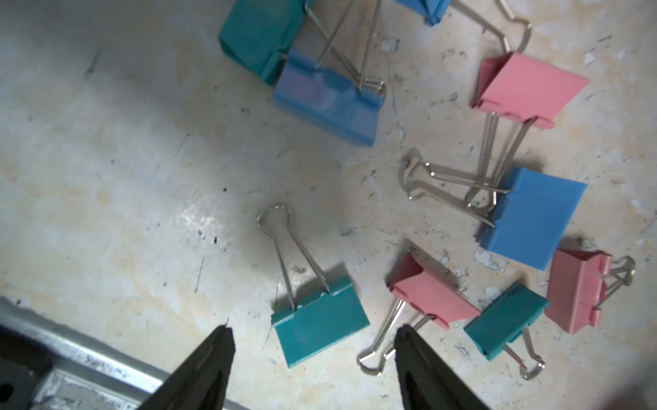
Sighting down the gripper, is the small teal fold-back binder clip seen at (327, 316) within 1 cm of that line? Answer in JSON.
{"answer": false}
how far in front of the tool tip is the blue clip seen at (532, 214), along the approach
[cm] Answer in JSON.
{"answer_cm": 5.7}
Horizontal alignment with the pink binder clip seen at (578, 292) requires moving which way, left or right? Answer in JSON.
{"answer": "right"}
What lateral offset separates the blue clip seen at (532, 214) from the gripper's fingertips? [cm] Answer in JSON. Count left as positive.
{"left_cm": -12.7}
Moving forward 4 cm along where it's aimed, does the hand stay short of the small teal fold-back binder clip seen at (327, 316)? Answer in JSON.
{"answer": false}
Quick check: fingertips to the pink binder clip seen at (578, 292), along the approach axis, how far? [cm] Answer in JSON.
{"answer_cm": 4.9}
